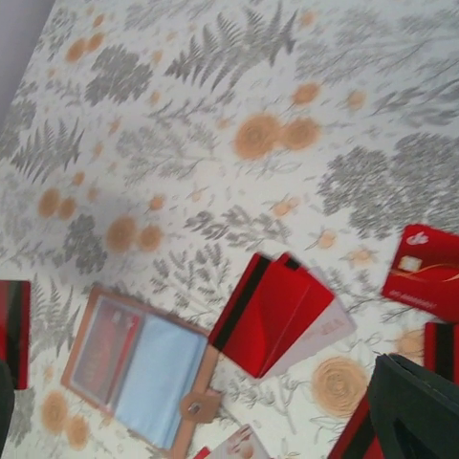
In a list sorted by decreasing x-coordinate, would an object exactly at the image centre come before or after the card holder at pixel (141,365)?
Before.
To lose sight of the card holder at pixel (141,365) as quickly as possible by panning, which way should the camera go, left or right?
Right.
